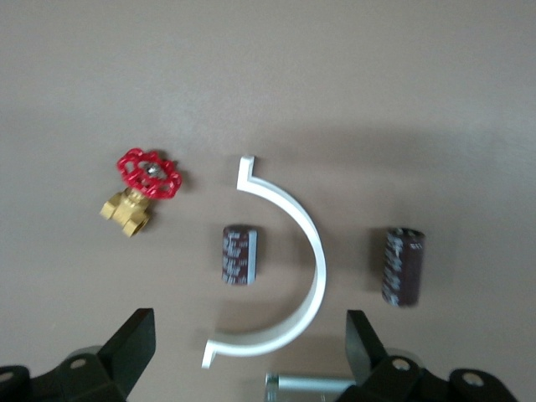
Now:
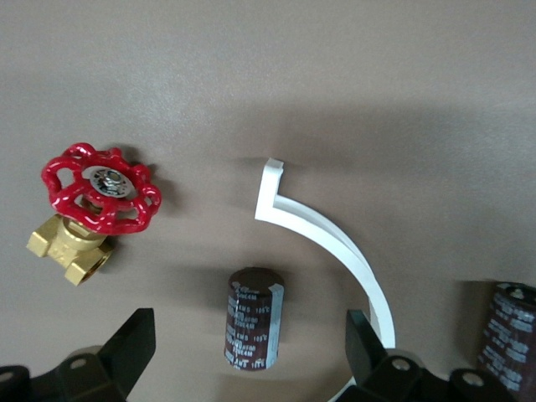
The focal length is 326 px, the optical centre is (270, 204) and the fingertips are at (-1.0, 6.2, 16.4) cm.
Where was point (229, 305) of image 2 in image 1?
[223, 244]
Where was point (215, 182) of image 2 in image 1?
[213, 170]
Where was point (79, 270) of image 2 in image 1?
[132, 226]
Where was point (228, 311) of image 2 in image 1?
[223, 248]
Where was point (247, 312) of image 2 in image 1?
[234, 246]
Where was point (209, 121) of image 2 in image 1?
[209, 133]
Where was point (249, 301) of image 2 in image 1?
[235, 239]
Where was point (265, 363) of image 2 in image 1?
[247, 280]
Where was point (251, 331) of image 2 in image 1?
[237, 258]
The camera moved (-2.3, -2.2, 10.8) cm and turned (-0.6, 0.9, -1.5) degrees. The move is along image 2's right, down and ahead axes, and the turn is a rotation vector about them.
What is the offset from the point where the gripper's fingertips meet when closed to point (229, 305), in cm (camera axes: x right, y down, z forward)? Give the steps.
In image 1: (223, 244)
Lens distortion: small
Without the rotation = (223, 244) rotated by (0.6, -0.9, 1.5) degrees = (217, 239)
Shift in y = 239 − 305 = -66 px
Pixels from centre = 239 − 204 = 35 px
Depth = (focal length × move down − pixels from centre × move ahead) ÷ shift = (326 × (-2.2) − 35 × 10.8) ÷ (-66) = (-717.2 − 378) ÷ (-66) = -1095.2 ÷ (-66) = 16.6 cm
Right of the camera = (x − centre x) × depth ÷ focal length = (229 − 270) × 16.6 ÷ 326 = -2.1 cm
Down from the camera = (y − centre y) × depth ÷ focal length = (305 − 204) × 16.6 ÷ 326 = 5.1 cm
Offset = (right, down, depth) − fingertips = (-2.1, 5.1, 16.6) − (-1.0, 6.2, 16.4) = (-1.1, -1.1, 0.2) cm
Between the fingers? maybe
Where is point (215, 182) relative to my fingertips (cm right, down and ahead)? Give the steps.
In image 1: (213, 170)
Lens distortion: small
Without the rotation = (213, 170) rotated by (0.6, -0.9, 1.5) degrees = (209, 165)
Shift in y = 165 − 182 = -17 px
Pixels from centre = 165 − 204 = -39 px
Depth = (focal length × move down − pixels from centre × move ahead) ÷ shift = (326 × (-2.2) − (-39) × 10.8) ÷ (-17) = (-717.2 − (-421.2)) ÷ (-17) = -296 ÷ (-17) = 17.4 cm
Right of the camera = (x − centre x) × depth ÷ focal length = (215 − 270) × 17.4 ÷ 326 = -2.9 cm
Down from the camera = (y − centre y) × depth ÷ focal length = (182 − 204) × 17.4 ÷ 326 = -1.2 cm
Offset = (right, down, depth) − fingertips = (-2.9, -1.2, 17.4) − (-1.0, 6.2, 16.4) = (-1.9, -7.4, 1.0) cm
Between the fingers? no
